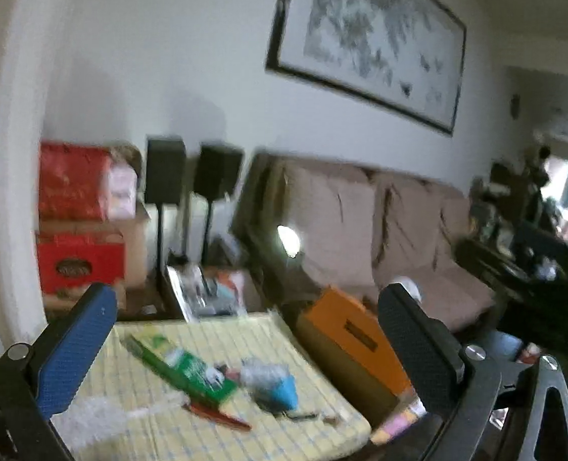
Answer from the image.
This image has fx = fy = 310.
Operator: What is the true 3D distance from the spot at pixel (124, 222) to the spot at pixel (309, 411)? Use a full sentence.
Robot: The spot at pixel (124, 222) and the spot at pixel (309, 411) sit about 77.2 centimetres from each other.
Operator: What's the camera depth reading for the spot at pixel (434, 378)? Use a full sentence.
Robot: From the viewpoint of this photo, the spot at pixel (434, 378) is 7.3 centimetres away.
Operator: Camera-to-spot at pixel (327, 431) range? Use a full sentence.
Robot: Seen from the camera, the spot at pixel (327, 431) lies at a depth of 49.7 centimetres.
